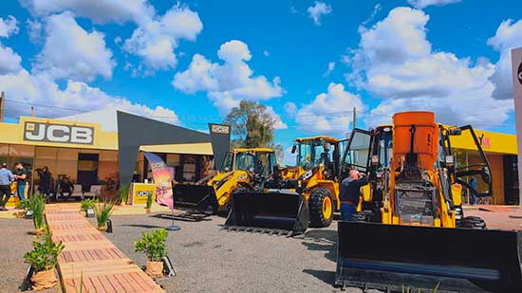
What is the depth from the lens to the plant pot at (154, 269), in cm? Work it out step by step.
Opposite edges: (145, 269), (163, 269)
Actual span across the line of sight ≈ 25.9 cm
Apparent span = 163 − 145 = 18 px
Focal length ≈ 380 px
Depth = focal length × actual span / apparent span = 380 × 25.9 / 18 = 546.8 cm
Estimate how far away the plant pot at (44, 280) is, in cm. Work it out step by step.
Opposite edges: (31, 282), (57, 276)
Actual span across the line of sight ≈ 33.6 cm
Apparent span = √((57 − 31)² + (282 − 276)²) = 27 px
Depth = focal length × actual span / apparent span = 380 × 33.6 / 27 = 472.9 cm
